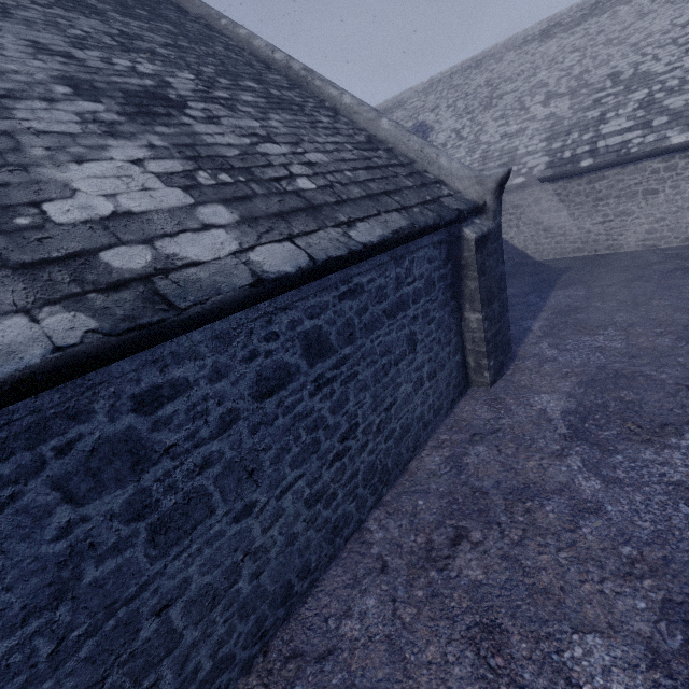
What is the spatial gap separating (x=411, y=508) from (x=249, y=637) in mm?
1947

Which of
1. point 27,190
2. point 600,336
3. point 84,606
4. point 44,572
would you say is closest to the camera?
point 44,572

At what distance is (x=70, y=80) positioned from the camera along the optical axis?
345 centimetres

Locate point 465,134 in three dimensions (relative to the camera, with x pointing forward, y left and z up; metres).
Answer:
(15.16, -5.33, 9.26)

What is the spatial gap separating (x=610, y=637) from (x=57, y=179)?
5116mm

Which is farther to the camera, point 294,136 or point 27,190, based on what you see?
point 294,136

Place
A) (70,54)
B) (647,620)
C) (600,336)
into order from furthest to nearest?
(600,336) > (70,54) > (647,620)

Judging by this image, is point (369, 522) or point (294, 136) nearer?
point (369, 522)

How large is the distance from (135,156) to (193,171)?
1.52 feet

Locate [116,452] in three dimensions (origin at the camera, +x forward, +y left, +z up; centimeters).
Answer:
(203, 134, -64)

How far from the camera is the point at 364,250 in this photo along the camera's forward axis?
3361 millimetres

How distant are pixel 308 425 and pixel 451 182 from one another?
4.52 metres

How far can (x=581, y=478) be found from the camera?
3709mm

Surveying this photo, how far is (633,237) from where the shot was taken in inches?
441

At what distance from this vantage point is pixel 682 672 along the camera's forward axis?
220 cm

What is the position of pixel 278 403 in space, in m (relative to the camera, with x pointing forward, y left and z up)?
(2.90, 0.56, -0.49)

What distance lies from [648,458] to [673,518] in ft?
2.66

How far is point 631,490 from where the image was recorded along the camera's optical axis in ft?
11.3

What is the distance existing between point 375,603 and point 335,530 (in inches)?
28.2

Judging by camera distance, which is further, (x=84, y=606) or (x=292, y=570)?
(x=292, y=570)

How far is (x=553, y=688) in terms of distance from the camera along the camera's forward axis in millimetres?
2268

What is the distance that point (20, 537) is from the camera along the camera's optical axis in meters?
1.74

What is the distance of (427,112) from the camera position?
17.6 metres
